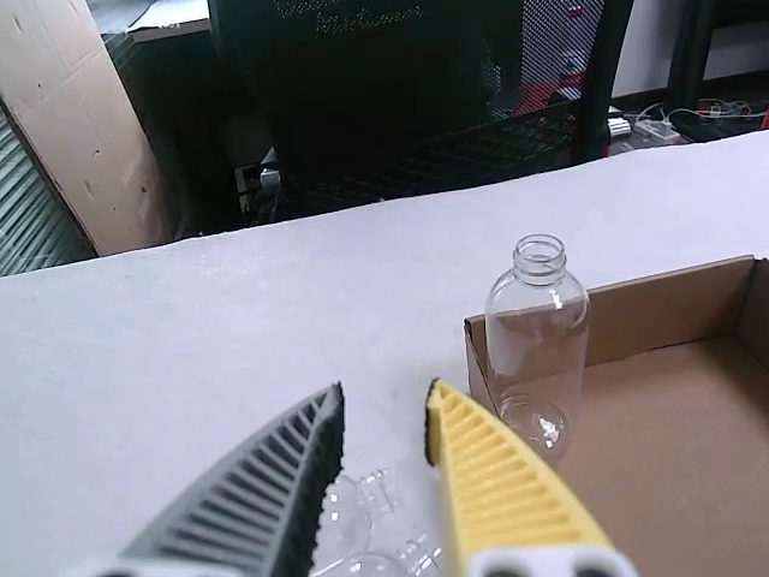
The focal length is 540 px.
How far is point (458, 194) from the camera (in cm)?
45.0
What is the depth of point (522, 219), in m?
0.41
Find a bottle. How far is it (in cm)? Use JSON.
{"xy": [537, 305], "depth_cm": 20.3}
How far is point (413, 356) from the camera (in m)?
0.32
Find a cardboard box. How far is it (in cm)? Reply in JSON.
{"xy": [666, 462], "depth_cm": 25.1}
